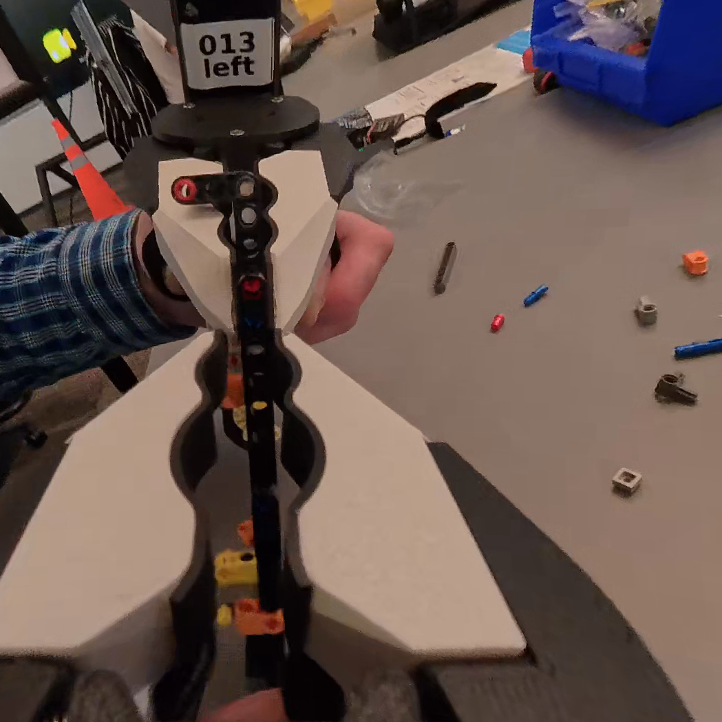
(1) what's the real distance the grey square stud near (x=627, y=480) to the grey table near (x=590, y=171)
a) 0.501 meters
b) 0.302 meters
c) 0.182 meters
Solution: b
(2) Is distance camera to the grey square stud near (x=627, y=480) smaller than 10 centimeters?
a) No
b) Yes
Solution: a
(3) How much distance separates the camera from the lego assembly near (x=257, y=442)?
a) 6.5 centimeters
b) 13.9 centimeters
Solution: b
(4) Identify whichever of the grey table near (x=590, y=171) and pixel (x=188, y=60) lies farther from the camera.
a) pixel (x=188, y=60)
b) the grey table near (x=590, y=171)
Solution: b
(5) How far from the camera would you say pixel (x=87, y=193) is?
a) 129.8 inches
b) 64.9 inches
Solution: a
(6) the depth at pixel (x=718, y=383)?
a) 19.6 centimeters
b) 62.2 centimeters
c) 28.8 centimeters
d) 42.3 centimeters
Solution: c
